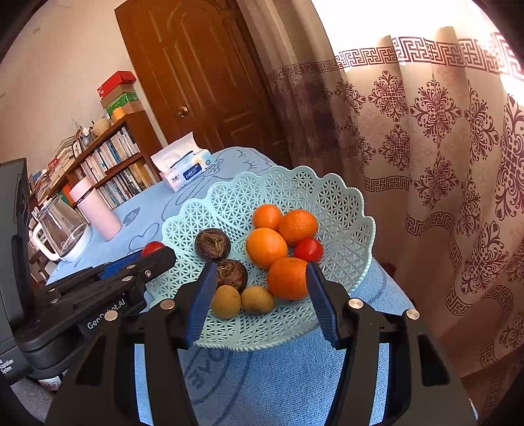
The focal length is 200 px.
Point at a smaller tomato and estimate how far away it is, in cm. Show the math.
Position in the image: (308, 250)
Edge pixels: (296, 245), (322, 254)
Apparent span = √((322 - 296)² + (254 - 245)²) = 28 px
Physical span ≈ 2.5 cm
Distance from the camera = focal length × physical span / apparent span = 200 × 2.5 / 28 = 17.9 cm
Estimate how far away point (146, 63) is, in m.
0.89
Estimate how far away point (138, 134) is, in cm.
99.7
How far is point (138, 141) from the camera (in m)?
1.00
